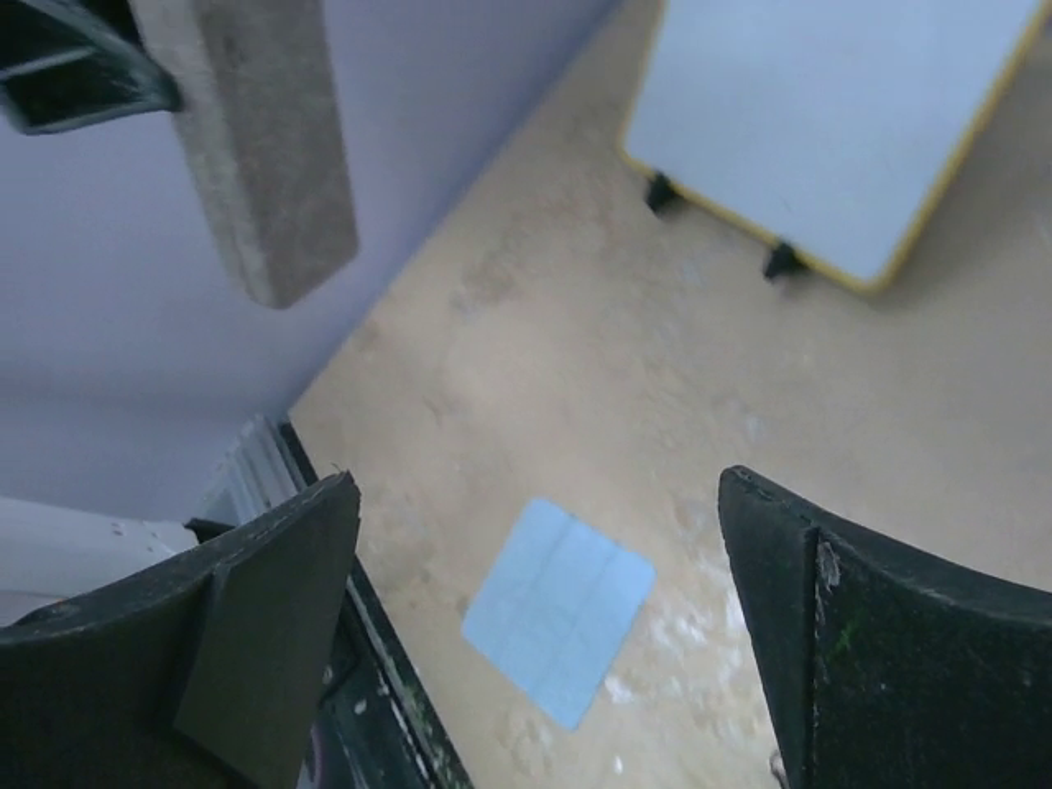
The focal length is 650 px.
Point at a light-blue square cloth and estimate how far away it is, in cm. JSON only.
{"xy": [556, 604], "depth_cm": 51.4}
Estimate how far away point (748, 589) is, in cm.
12.6
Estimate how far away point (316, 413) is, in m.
0.795
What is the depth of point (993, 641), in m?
0.060
